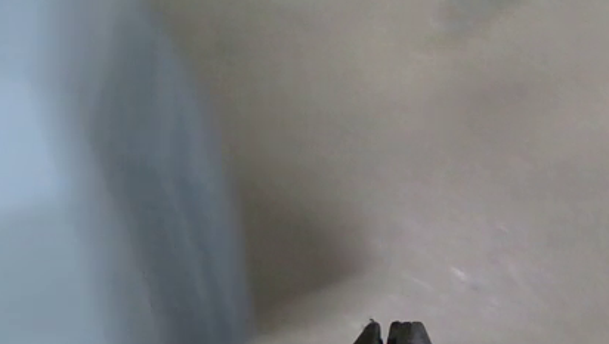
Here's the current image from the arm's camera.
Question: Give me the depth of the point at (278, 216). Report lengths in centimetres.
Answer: 16.8 cm, roughly.

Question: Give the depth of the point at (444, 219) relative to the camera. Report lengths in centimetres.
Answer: Roughly 17.2 cm from the viewpoint.

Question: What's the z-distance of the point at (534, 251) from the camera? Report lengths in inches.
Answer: Looks like 6.9 in.

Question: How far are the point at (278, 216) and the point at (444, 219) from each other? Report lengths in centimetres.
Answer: Estimated: 4.5 cm.

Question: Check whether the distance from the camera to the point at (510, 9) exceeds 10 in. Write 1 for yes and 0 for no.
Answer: 0

